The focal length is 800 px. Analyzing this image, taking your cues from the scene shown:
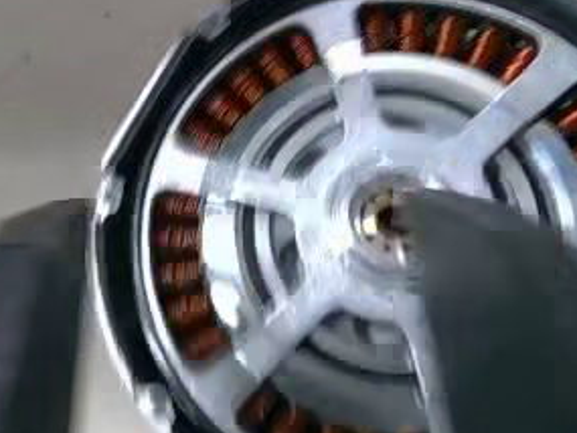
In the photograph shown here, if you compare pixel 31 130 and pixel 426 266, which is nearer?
pixel 426 266

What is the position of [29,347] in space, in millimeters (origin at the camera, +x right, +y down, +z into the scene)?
(-23, 12, 69)

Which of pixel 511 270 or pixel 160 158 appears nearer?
pixel 511 270

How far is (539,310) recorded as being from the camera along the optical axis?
0.263 feet

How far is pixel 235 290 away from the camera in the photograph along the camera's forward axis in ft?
0.39

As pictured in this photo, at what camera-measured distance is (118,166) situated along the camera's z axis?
0.12 metres

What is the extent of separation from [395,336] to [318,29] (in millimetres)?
48

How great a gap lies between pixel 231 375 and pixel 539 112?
0.06m

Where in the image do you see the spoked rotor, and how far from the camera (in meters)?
(381, 205), 0.118 meters

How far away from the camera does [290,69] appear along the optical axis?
0.13 m

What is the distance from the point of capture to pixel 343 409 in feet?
0.39

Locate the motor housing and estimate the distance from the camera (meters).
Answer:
(345, 247), 0.117 meters

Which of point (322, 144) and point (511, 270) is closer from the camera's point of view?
point (511, 270)

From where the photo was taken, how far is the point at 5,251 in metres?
0.08

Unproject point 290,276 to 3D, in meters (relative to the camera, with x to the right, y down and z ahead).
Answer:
(0.000, 0.009, 0.120)

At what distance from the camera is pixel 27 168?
0.531ft

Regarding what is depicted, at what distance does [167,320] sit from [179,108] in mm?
32

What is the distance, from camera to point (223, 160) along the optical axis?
122mm

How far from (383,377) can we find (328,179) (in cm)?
2.9
